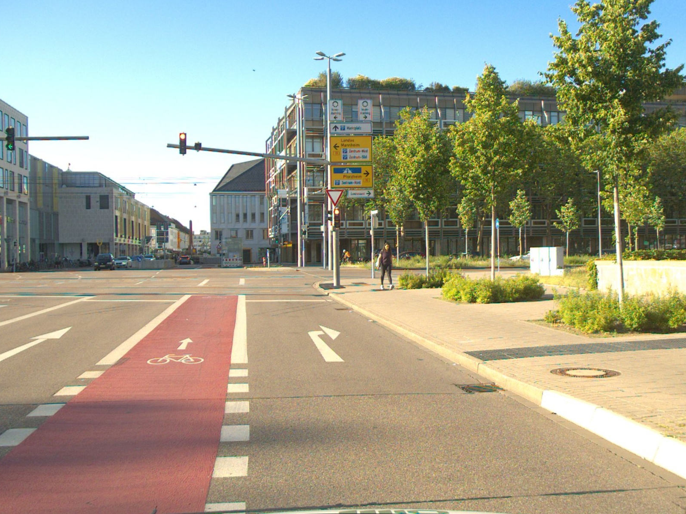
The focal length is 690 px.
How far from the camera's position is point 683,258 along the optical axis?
17562 millimetres

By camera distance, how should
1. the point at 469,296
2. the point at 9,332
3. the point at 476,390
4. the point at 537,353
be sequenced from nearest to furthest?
the point at 476,390
the point at 537,353
the point at 9,332
the point at 469,296

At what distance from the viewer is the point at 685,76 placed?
502 inches

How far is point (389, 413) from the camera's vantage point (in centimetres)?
677

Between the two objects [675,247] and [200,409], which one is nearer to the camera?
[200,409]

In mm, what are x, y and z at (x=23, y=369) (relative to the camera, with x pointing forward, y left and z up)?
(9405, 4295, -1446)

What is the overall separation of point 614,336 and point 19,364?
910cm

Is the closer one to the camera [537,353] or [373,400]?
[373,400]

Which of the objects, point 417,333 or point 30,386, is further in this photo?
point 417,333

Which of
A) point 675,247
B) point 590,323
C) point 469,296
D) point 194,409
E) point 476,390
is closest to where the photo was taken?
point 194,409

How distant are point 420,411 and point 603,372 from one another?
256cm

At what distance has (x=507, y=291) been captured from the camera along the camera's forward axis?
61.0ft

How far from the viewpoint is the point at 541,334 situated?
11.8 meters

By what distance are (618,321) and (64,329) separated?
35.5 feet

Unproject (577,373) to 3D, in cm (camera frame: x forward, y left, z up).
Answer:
(799, -272, -129)

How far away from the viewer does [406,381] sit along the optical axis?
27.7ft

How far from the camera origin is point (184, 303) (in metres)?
21.3

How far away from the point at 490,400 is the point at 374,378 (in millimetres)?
1767

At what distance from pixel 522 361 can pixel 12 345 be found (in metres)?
8.41

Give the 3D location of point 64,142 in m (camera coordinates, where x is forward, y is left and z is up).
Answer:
(27.04, 10.78, 4.24)

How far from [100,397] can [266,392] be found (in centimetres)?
178

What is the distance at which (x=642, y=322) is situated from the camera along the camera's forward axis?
11.8 m

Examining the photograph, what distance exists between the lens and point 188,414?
22.0ft
